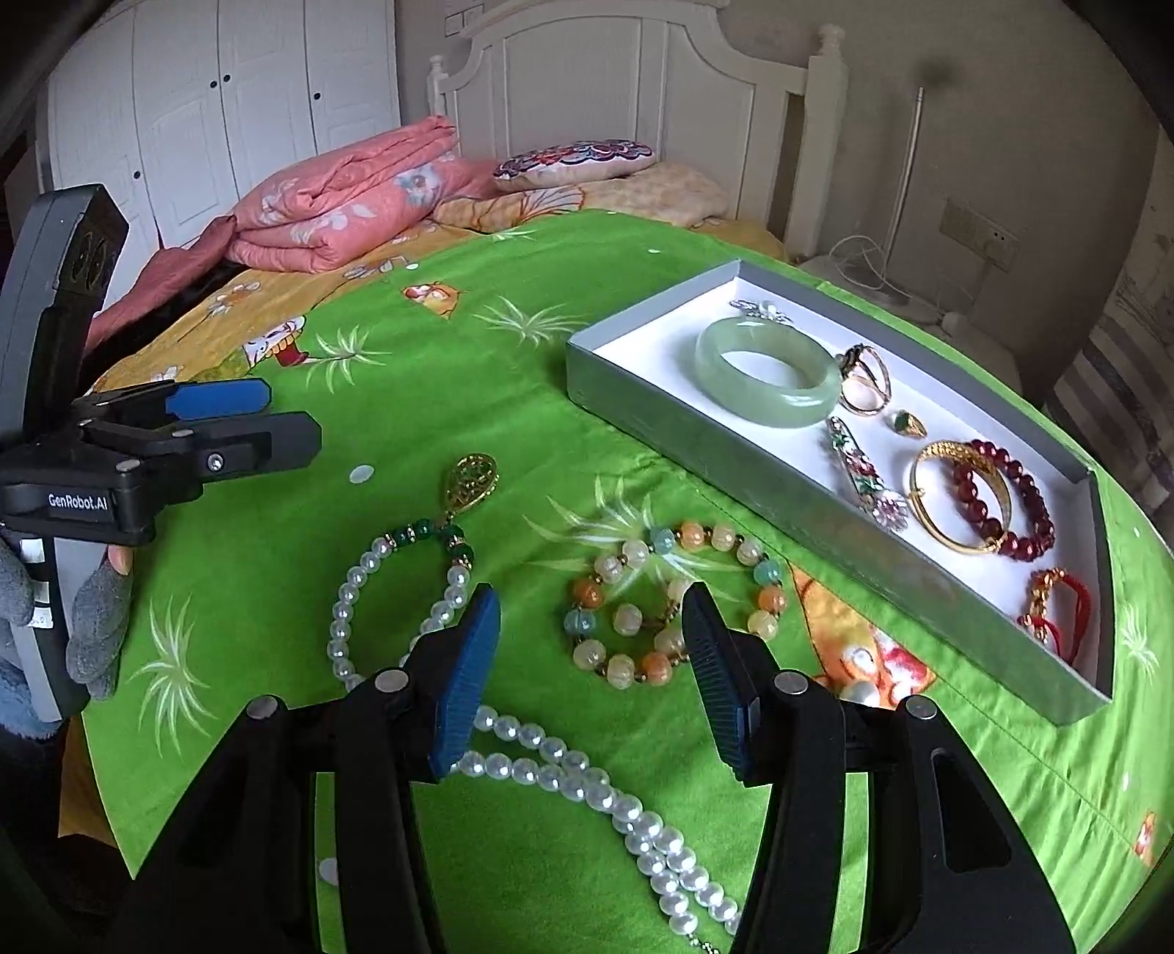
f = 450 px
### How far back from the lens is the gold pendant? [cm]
17.0

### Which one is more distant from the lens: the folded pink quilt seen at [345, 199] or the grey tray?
folded pink quilt

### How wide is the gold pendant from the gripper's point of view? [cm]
2.5

